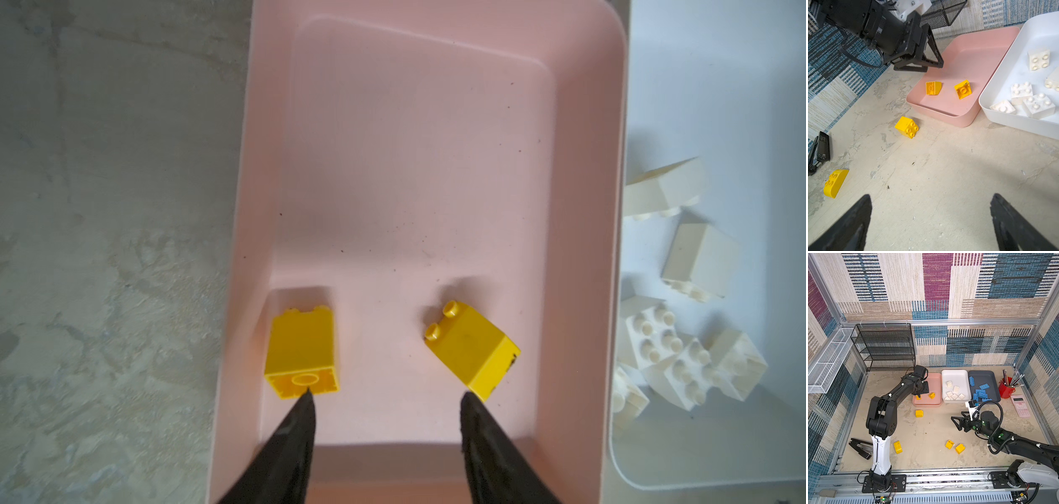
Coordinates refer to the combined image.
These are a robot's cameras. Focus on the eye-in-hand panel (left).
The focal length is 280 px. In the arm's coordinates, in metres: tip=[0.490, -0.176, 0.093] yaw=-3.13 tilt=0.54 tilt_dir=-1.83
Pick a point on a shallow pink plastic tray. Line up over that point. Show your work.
Shallow pink plastic tray: pixel (435, 132)
Going straight down, the gripper lands at: (365, 343)
Offset right in the image ≈ 0.042 m
Offset up in the image ≈ 0.119 m
Image right, in the arm's axes = (cos(yaw), sin(yaw)) = (cos(-3.13), sin(-3.13)) = (-1.000, -0.012)
Image up, in the arm's axes = (-sin(yaw), cos(yaw)) = (0.012, -1.000)
Move = offset right * image right + offset up * image up = 0.042 * (-1.000, -0.012) + 0.119 * (0.012, -1.000) = (-0.041, -0.120) m
Goal = tip + move = (0.490, -0.176) + (-0.041, -0.120) = (0.449, -0.296) m
Distance to move = sqrt((-0.041)^2 + (-0.120)^2) = 0.127 m
Already lined up (within 0.02 m)? 0.127 >= 0.02, so no
